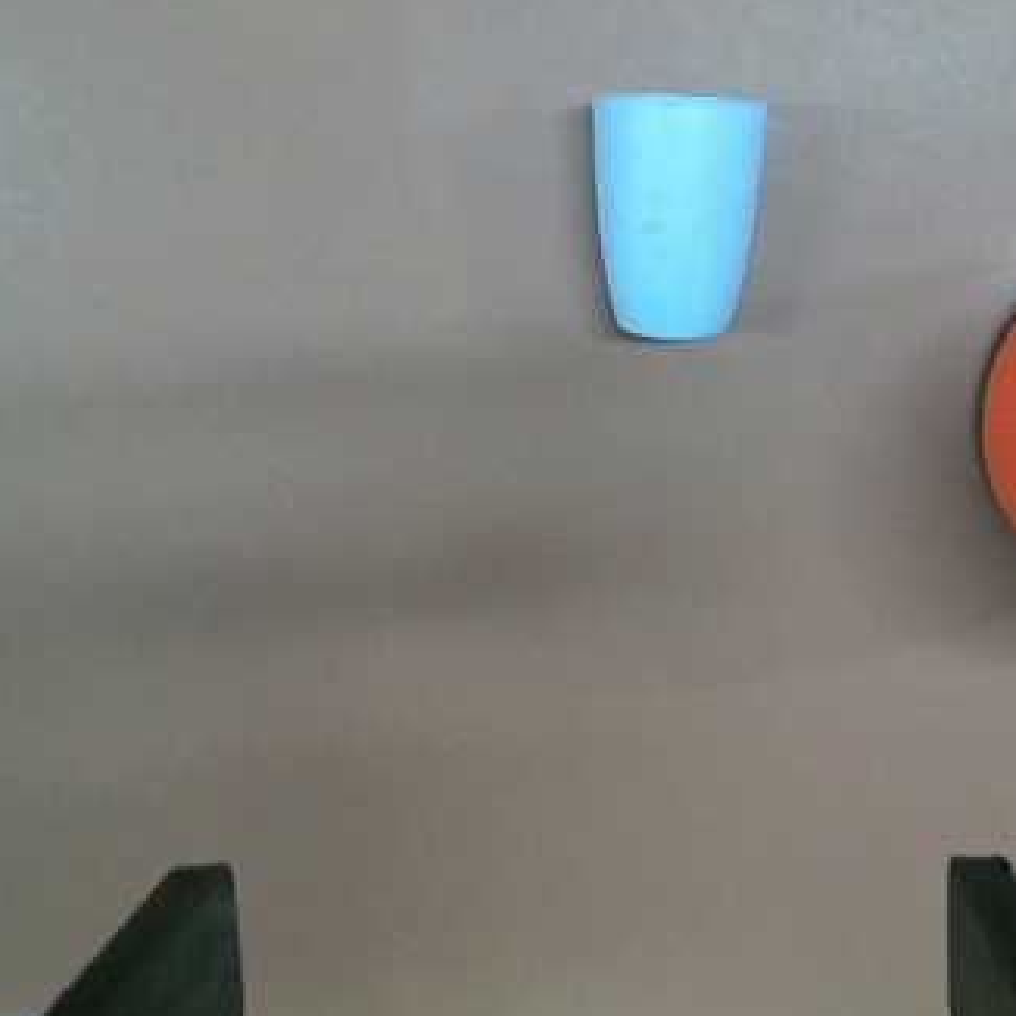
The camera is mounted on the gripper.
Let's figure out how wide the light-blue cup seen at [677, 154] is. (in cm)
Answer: 7.0cm
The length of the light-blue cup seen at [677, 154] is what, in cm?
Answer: 11.1cm
